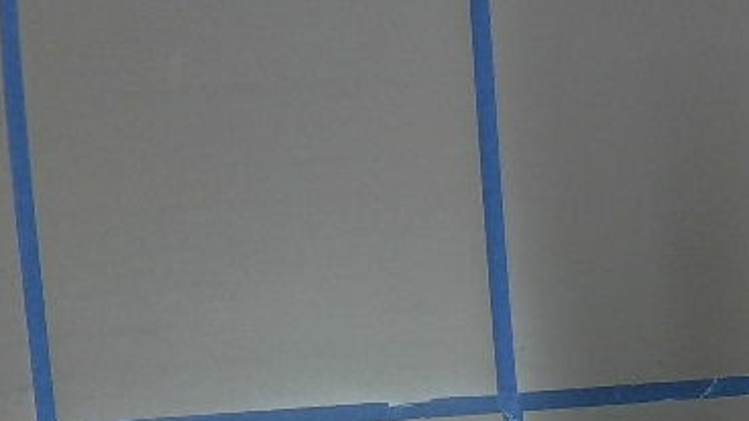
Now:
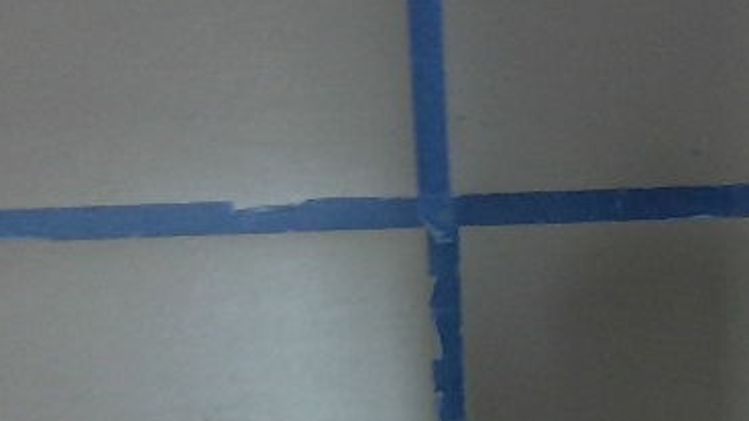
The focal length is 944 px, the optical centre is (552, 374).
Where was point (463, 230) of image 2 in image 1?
[525, 414]
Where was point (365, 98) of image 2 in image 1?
[467, 340]
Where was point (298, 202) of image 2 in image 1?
[427, 400]
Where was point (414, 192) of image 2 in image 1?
[495, 392]
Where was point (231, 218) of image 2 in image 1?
[386, 411]
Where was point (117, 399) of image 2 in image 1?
out of view
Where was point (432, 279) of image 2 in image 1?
out of view
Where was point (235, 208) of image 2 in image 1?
[389, 405]
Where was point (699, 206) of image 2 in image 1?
[665, 393]
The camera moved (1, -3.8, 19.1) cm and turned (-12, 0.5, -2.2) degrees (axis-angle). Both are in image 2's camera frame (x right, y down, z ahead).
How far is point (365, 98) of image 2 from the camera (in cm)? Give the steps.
Match in image 1: (467, 340)
Lens distortion: small
Without the rotation = (467, 340) rotated by (12, -0.5, 2.2) degrees = (461, 134)
Disparity in x = 461 - 365 = 96 px
Pixels from centre = 461 - 552 = -91 px
Depth = (focal length · move right - pixels from centre · move ahead) / disparity = (944 · 1 - (-91) · 19.1) / 96 = (944 - (-1738.1)) / 96 = 2682.1 / 96 = 27.9 cm
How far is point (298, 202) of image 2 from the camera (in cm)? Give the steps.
Match in image 1: (427, 400)
Lens distortion: small
Without the rotation = (427, 400) rotated by (12, -0.5, 2.2) degrees = (419, 195)
Disparity in x = 419 - 298 = 121 px
Pixels from centre = 419 - 552 = -133 px
Depth = (focal length · move right - pixels from centre · move ahead) / disparity = (944 · 1 - (-133) · 19.1) / 121 = (944 - (-2540.3)) / 121 = 3484.3 / 121 = 28.8 cm
